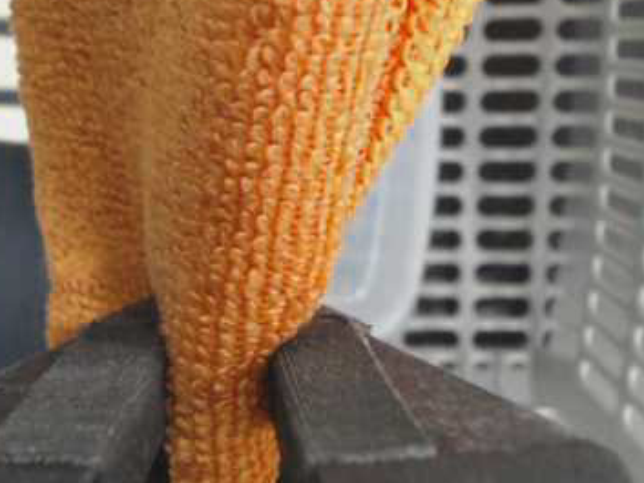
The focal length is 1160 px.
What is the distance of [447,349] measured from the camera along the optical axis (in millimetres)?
472

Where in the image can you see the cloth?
(234, 101)

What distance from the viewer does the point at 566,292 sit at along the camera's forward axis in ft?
1.51

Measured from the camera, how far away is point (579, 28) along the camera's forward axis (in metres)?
0.45

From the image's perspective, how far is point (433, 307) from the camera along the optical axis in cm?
47.0

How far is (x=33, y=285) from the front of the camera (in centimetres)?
38.2

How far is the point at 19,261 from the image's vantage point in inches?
15.03
